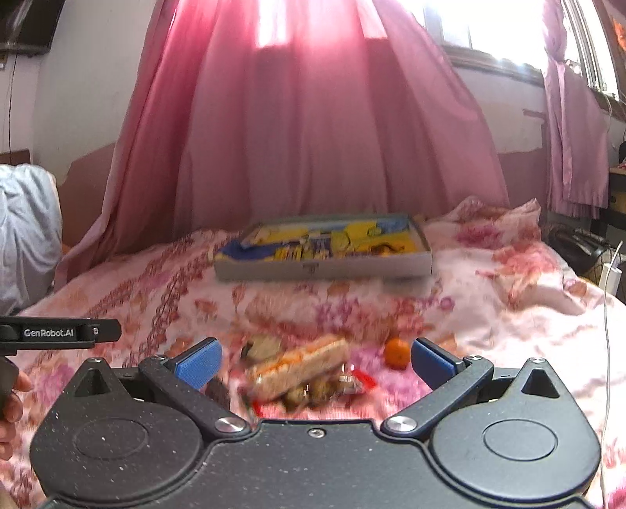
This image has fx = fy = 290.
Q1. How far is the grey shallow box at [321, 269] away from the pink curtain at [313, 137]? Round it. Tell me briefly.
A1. Best guess: 43 centimeters.

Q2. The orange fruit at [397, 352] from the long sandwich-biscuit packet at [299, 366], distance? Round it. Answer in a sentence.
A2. My estimate is 12 centimeters.

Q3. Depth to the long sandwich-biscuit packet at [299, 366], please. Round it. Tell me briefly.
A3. Estimated at 31 centimeters.

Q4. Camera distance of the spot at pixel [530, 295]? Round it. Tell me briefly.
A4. Approximately 37 centimeters.

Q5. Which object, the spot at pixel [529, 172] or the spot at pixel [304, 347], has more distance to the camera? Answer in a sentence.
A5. I think the spot at pixel [529, 172].

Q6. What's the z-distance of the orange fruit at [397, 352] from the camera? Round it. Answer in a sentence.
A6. I'd estimate 34 centimeters.

